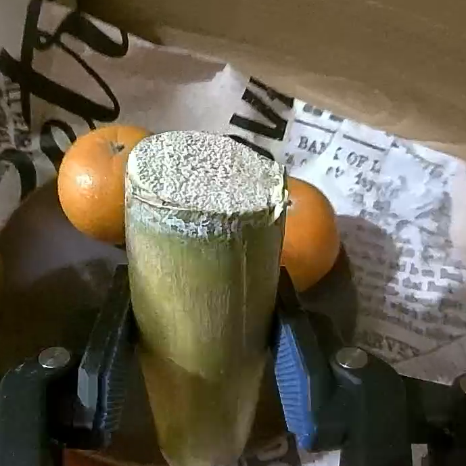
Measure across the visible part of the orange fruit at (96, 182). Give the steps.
Physical size ≈ 5.8 cm
Endpoints: (84, 232), (110, 126)
Size in pixels = √((110 − 84)² + (232 − 126)²) = 109 px
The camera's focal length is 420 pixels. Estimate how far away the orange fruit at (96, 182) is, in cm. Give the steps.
Distance from the camera = focal length × physical size ÷ size in pixels = 420 × 5.8 ÷ 109 = 22.3 cm
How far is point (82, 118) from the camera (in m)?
0.275
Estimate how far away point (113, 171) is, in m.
0.203
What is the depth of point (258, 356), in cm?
9.6
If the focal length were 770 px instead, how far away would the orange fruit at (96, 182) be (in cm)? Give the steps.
Distance from the camera = focal length × physical size ÷ size in pixels = 770 × 5.8 ÷ 109 = 41.0 cm
